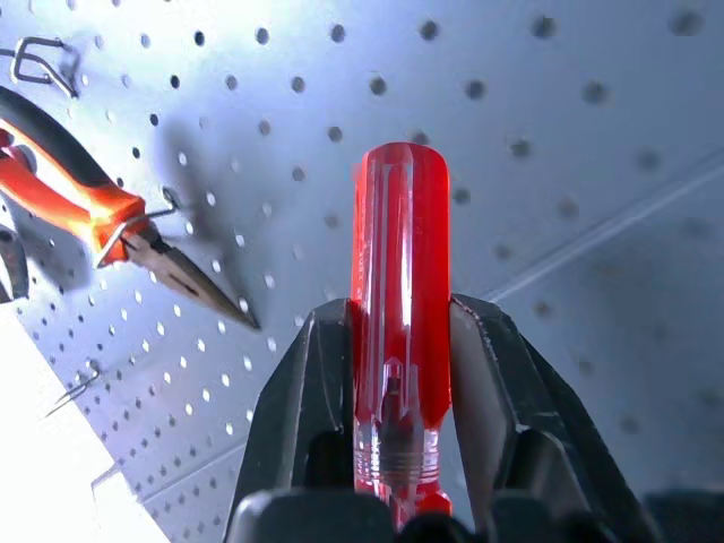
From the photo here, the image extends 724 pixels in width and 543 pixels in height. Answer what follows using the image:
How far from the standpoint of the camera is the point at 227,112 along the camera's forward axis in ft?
0.64

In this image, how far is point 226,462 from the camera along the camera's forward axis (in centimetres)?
26.4

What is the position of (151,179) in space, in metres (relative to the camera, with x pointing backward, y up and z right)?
(-0.230, 0.050, -0.109)

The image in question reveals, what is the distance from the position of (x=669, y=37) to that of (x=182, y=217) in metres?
0.21

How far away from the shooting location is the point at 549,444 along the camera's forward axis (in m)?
0.06

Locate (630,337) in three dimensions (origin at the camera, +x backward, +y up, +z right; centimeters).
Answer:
(-14.0, -2.0, 8.6)

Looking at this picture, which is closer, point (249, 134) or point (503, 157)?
point (503, 157)

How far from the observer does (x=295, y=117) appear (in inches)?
6.98

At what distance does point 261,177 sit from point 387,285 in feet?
0.38

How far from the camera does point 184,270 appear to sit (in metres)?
0.22

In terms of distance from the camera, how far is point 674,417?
0.461 feet

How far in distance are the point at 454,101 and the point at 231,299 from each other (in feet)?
0.47

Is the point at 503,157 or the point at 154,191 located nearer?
the point at 503,157

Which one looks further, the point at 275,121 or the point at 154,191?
the point at 154,191

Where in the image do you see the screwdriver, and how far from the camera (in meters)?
[401, 227], 0.104 meters

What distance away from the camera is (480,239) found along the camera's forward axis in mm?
156

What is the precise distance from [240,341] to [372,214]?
148 millimetres

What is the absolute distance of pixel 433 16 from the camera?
5.58 inches
